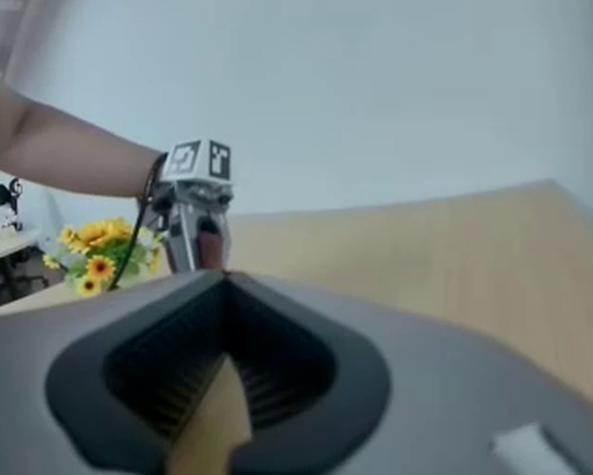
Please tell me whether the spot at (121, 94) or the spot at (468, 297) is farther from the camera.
the spot at (121, 94)
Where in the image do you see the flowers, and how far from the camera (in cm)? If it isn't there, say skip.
(102, 248), 38.0 cm
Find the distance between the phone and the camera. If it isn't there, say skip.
skip
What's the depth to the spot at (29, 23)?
120.9 cm
